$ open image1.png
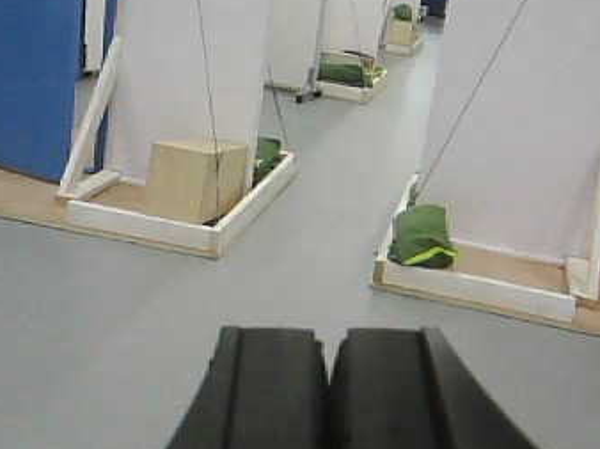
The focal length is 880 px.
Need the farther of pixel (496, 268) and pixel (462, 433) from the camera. pixel (496, 268)
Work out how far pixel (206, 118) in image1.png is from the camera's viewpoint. 336 centimeters
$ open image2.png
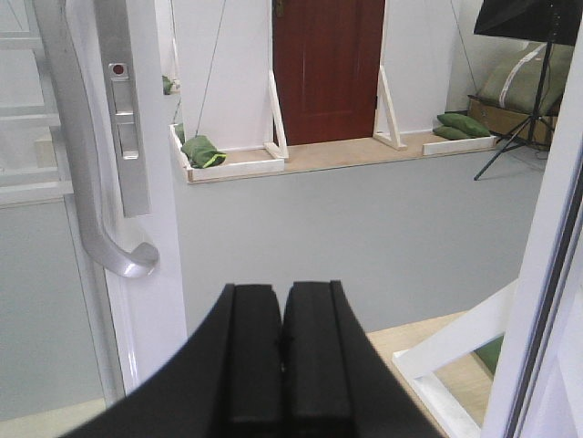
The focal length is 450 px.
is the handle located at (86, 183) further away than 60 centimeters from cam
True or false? false
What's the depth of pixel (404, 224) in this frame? 231 centimeters
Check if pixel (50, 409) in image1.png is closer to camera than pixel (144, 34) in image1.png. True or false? true
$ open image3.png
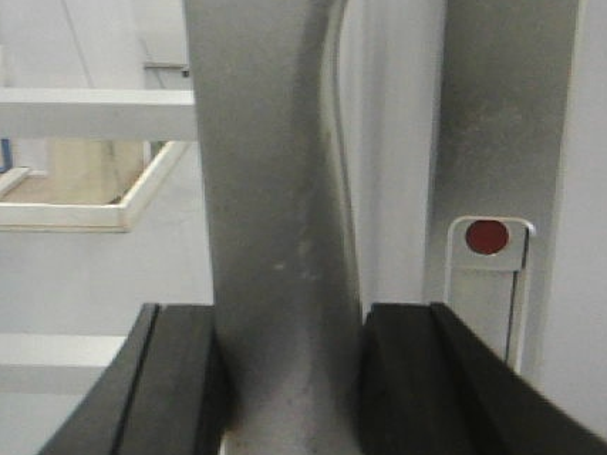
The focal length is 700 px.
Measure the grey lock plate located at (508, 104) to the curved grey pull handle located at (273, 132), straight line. 13 centimeters
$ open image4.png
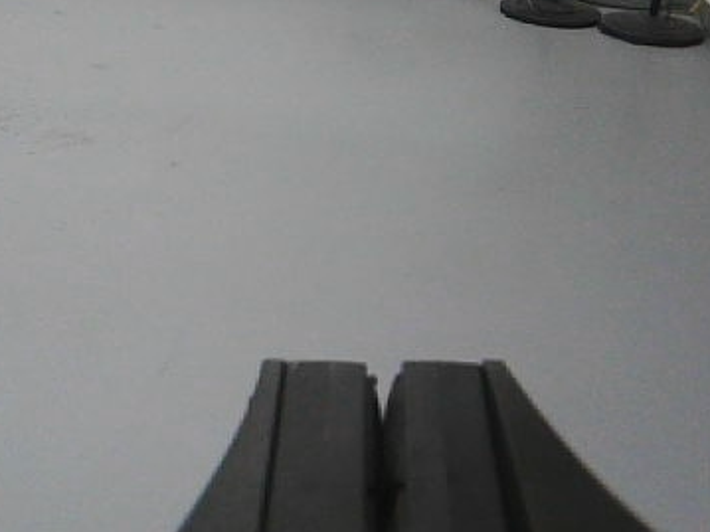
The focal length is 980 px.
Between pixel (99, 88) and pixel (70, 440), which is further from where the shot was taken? pixel (99, 88)
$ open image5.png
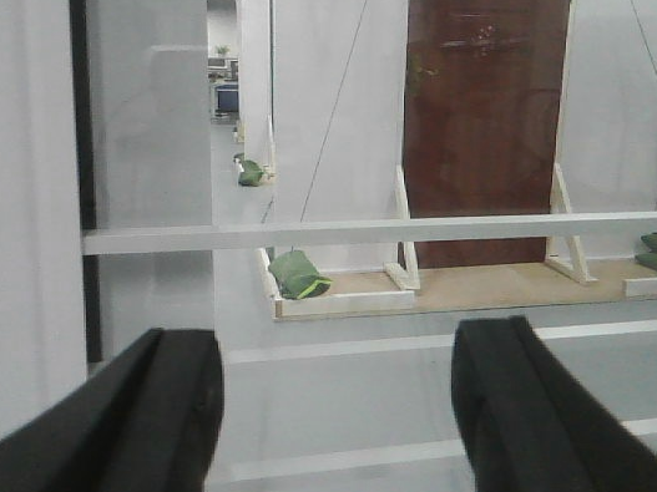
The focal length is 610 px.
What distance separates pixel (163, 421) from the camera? 9 centimeters
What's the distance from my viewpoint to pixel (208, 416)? 11 centimeters
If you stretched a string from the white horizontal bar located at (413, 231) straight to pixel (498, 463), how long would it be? 26 centimeters
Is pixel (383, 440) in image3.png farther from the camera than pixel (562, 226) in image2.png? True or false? false
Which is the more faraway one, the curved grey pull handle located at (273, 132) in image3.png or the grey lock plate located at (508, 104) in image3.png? the grey lock plate
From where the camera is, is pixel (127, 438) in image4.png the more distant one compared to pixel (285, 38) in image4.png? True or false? false
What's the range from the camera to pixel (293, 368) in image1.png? 11 centimeters
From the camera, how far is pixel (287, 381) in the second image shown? 8 centimeters
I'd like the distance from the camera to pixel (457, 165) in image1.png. 323 centimeters
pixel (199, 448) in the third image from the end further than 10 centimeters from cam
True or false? false
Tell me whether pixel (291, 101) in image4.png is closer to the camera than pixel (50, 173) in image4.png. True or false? false
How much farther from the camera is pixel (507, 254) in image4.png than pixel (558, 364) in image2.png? 132 centimeters
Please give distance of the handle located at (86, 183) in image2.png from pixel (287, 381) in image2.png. 37 centimeters
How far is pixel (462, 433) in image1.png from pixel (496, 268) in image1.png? 307 centimeters
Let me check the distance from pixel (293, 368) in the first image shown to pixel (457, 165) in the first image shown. 319 centimeters
